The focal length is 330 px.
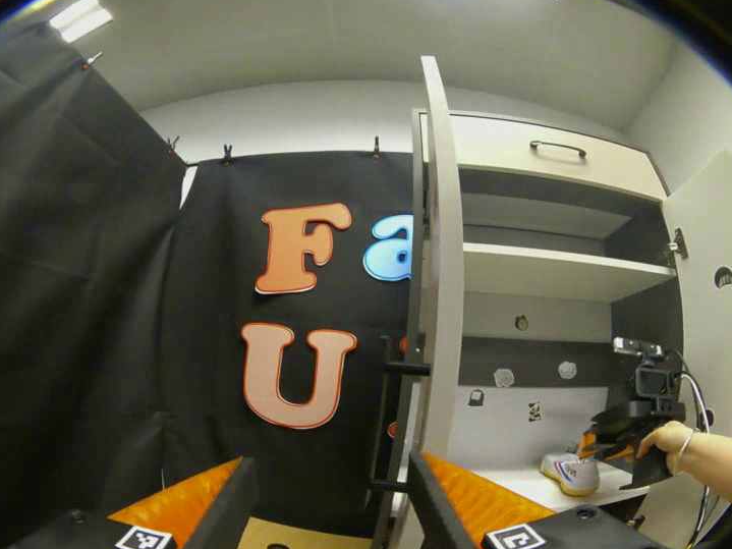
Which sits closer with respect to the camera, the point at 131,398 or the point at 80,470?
the point at 80,470

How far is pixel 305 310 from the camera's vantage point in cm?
84.9

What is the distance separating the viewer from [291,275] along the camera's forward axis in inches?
34.82

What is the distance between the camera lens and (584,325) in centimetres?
63.9

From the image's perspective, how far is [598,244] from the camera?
673mm

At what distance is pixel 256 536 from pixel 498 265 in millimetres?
905

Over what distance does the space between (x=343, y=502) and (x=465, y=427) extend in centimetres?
43.4

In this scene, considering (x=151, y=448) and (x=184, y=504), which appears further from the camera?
(x=151, y=448)

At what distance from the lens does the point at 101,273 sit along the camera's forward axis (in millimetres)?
608

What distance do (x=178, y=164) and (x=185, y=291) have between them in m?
0.563

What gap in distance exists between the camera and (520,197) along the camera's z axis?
56.0cm

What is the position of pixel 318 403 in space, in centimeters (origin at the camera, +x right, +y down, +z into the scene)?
(-11.9, 37.7, 76.9)

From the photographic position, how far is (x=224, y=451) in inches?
29.61

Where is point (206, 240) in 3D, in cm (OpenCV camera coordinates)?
(-49.0, -12.9, 91.9)

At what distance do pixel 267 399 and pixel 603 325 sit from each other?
2.949 ft

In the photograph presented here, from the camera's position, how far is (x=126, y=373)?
0.632m

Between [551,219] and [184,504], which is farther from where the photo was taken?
[551,219]

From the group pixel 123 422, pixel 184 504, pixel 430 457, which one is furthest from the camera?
pixel 123 422

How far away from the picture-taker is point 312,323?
0.836 metres

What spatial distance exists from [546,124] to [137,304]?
1.100 meters

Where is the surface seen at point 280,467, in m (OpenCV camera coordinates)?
(-0.225, 0.597, 0.725)

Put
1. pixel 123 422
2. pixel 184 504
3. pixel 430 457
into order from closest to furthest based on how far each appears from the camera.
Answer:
pixel 184 504
pixel 430 457
pixel 123 422

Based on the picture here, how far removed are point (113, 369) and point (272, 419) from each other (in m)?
0.454
